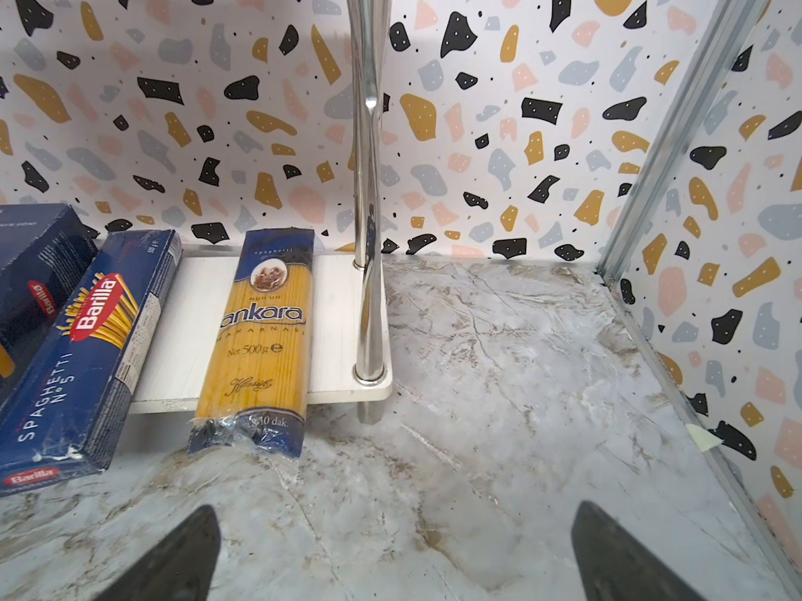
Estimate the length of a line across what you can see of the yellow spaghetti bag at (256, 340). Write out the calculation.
Actual size ≈ 8.1 cm
Edge pixels: (217, 337), (310, 346)
Size in pixels = √((310 - 217)² + (346 - 337)²) = 93 px
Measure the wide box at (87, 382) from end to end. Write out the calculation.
Actual size ≈ 26.2 cm
Edge pixels: (18, 492), (179, 239)
Size in pixels = √((179 - 18)² + (492 - 239)²) = 300 px
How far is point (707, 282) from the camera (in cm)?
43.6
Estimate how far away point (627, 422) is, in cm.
37.3
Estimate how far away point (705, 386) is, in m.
0.433
